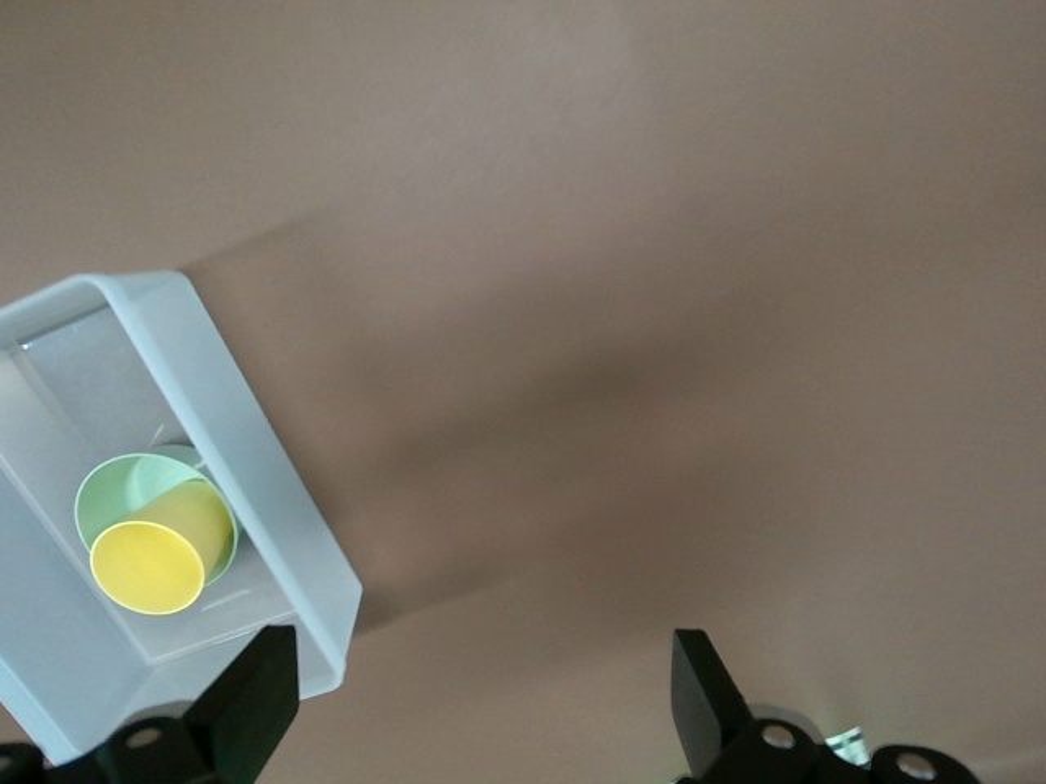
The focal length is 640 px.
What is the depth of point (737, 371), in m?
0.484
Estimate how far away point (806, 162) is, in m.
0.435
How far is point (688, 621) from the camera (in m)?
0.558
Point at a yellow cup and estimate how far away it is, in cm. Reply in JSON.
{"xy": [154, 559], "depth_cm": 44.2}
